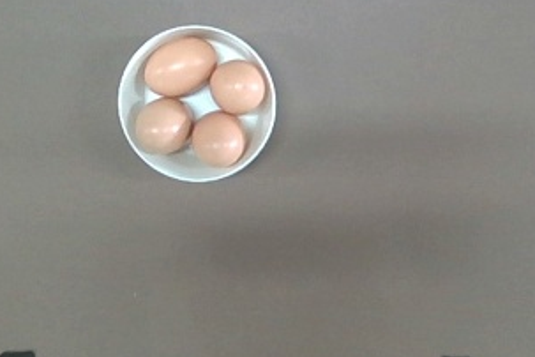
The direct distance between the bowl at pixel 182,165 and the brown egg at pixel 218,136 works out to 4 cm.
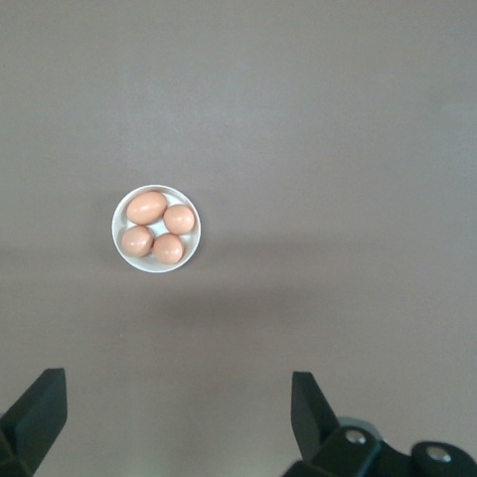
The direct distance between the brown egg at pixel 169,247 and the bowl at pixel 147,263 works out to 4 cm.
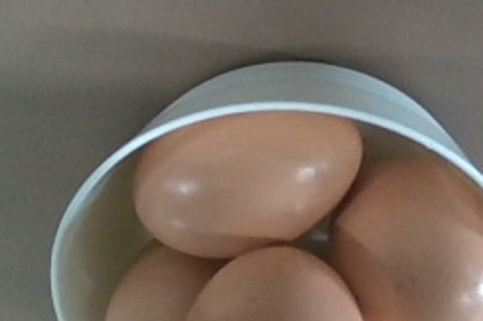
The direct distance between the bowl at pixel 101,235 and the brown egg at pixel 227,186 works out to 4 cm.
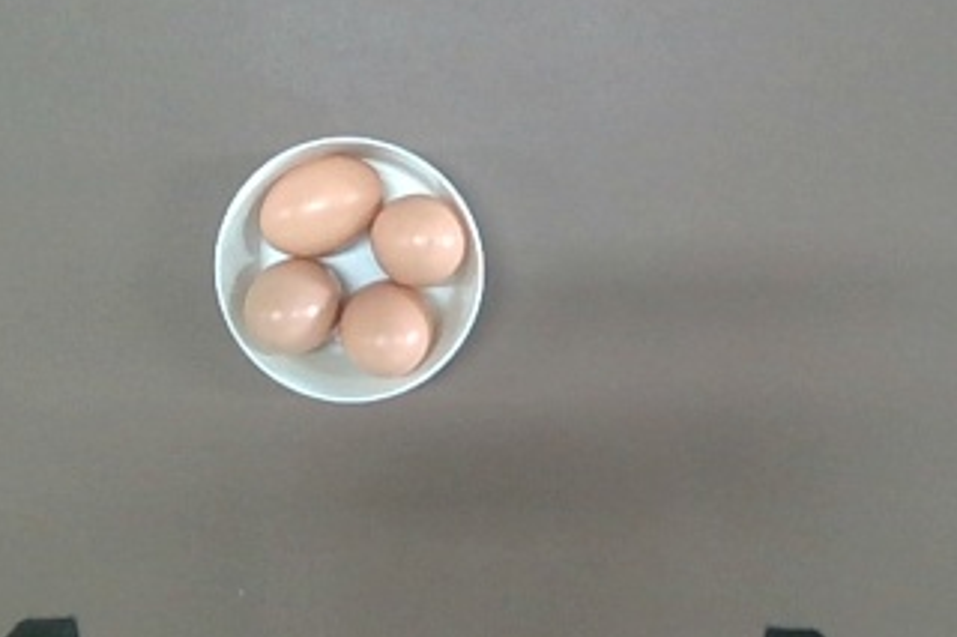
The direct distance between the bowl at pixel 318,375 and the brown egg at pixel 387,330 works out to 4 cm.
